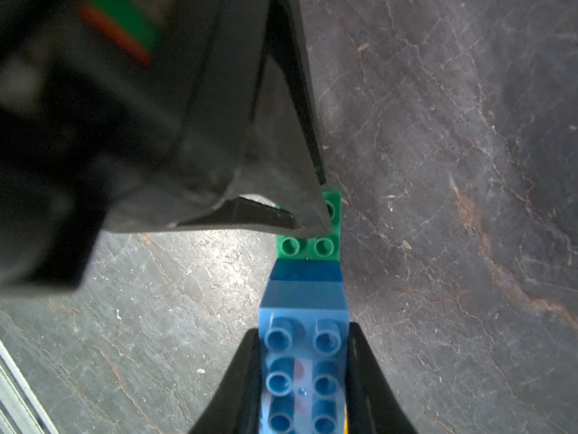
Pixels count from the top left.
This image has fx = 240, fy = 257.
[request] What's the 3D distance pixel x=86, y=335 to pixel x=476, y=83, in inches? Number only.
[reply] 12.4
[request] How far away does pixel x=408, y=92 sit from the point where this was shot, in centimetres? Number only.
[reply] 13.2
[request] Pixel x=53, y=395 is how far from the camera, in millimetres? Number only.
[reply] 222
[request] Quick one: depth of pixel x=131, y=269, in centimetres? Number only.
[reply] 18.2
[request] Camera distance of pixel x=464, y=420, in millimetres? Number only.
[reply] 175
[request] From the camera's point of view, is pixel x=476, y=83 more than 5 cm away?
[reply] yes
